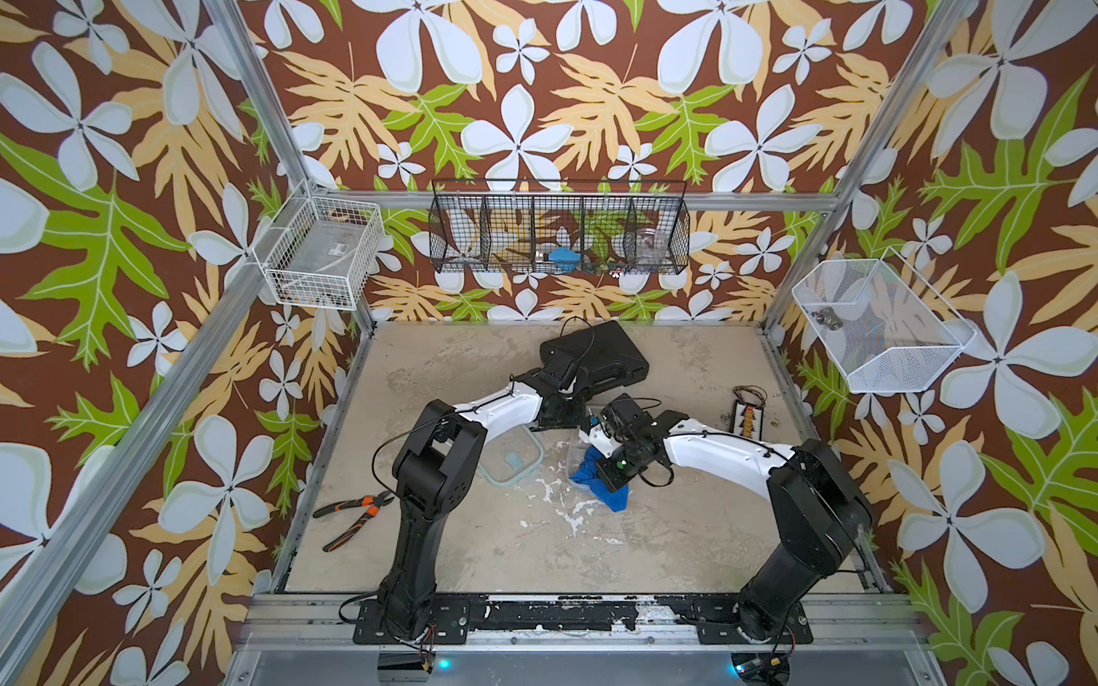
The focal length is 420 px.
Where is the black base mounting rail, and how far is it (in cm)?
(713, 622), 75.3 cm
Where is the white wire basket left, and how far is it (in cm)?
(325, 251), 87.0 cm
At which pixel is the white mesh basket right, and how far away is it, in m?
(895, 334), 0.807 m
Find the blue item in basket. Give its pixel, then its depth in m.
(565, 259), 0.956 m
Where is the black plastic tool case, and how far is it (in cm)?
(592, 359), 106.1 cm
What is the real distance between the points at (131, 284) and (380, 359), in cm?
62.3
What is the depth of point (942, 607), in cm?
71.2
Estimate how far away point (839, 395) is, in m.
0.969
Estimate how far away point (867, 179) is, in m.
0.893
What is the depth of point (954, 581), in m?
0.687
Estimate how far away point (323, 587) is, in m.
0.795
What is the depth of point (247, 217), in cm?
76.4
